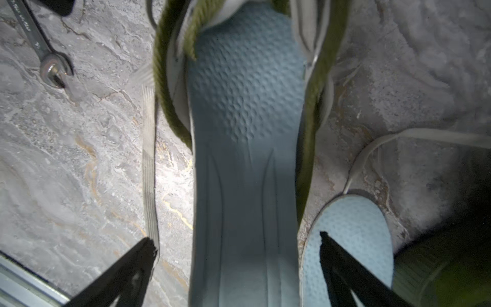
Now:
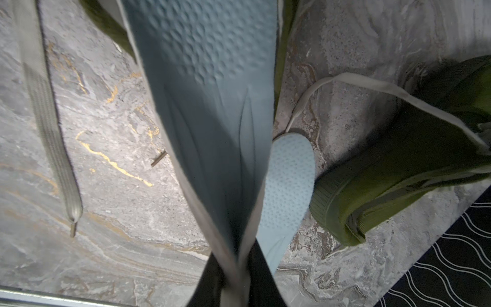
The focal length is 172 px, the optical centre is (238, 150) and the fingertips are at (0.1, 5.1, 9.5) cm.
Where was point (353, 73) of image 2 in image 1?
[422, 128]
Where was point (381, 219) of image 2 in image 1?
out of view
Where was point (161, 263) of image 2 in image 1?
out of view
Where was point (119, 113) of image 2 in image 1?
[191, 179]
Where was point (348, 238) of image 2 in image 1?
out of view
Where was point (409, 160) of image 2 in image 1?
out of view
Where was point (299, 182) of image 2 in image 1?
[371, 254]
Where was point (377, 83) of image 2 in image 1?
[462, 136]
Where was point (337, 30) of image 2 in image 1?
[389, 90]
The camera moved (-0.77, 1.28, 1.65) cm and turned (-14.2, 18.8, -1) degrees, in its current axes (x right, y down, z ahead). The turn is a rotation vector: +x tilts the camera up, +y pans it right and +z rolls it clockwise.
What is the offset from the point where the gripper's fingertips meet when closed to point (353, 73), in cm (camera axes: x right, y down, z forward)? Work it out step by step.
Match in image 1: (422, 128)
Lens distortion: small, but non-square pixels can throw off triangulation
Depth by eye ≈ 16.9 cm
Right of the camera ≈ 11.4 cm
Down from the camera ≈ -7.0 cm
From the fingertips = (right, down, depth) - fingertips = (11.4, -7.0, 16.9) - (0.1, 5.1, 9.5) = (11.3, -12.1, 7.4) cm
If I closed now, would that point be between the fingertips? no
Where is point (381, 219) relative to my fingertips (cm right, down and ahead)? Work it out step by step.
Match in image 1: out of view, so can't triangulate
Depth by eye ≈ 19.7 cm
Right of the camera ≈ 16.5 cm
Down from the camera ≈ 7.4 cm
From the fingertips = (right, down, depth) - fingertips = (16.5, 7.4, 19.7) - (0.1, 5.1, 9.5) = (16.4, 2.3, 10.2) cm
If I closed now, would that point be between the fingertips? no
